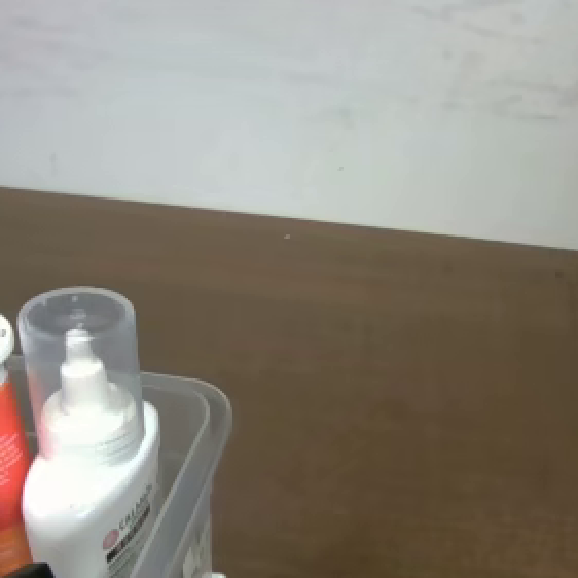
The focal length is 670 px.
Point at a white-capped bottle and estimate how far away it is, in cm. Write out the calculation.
Pixel: (91, 502)
Edges: (25, 486), (158, 483)
Size in pixels = √((158 - 25)² + (486 - 483)²) = 133 px
Real size ≈ 3.8 cm
Depth = focal length · real size / size in pixels = 670 · 3.8 / 133 = 19.1 cm
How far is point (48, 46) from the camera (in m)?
0.559
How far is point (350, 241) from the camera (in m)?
0.592
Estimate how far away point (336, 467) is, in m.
0.356
